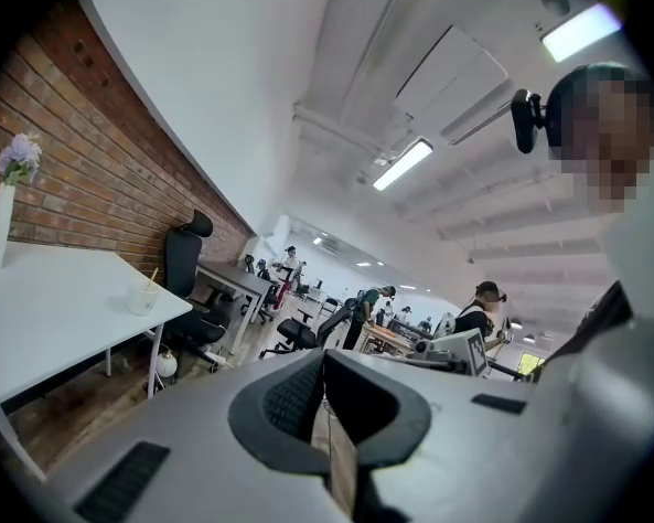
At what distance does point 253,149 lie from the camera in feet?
4.457

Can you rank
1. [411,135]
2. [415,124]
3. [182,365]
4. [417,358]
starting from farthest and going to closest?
[411,135] → [415,124] → [182,365] → [417,358]

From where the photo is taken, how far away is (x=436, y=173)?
2.291m

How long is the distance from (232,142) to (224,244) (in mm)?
1447

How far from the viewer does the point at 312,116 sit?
1657 mm

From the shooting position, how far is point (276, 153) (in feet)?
6.426

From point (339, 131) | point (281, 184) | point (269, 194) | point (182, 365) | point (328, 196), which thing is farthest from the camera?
point (328, 196)

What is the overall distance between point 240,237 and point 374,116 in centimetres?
262.9

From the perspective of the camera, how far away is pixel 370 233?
372.6cm

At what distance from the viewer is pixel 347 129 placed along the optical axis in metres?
1.689

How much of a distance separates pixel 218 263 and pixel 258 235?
123.7cm

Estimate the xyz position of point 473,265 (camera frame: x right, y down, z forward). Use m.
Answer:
(4.329, 0.080, 4.004)

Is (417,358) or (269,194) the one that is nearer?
(417,358)

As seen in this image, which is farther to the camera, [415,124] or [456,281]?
[456,281]

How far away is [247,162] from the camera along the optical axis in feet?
4.623

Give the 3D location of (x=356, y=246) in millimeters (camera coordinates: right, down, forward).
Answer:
(663, -334, 3666)

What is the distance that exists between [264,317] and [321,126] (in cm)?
312.8

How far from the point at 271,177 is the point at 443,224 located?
383.5 centimetres

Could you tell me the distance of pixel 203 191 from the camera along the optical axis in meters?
1.168

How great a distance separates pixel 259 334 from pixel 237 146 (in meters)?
2.411

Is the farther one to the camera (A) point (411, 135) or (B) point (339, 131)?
(B) point (339, 131)

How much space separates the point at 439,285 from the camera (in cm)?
399.3

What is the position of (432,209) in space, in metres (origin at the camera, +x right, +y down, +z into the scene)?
(2.280, -1.145, 3.182)
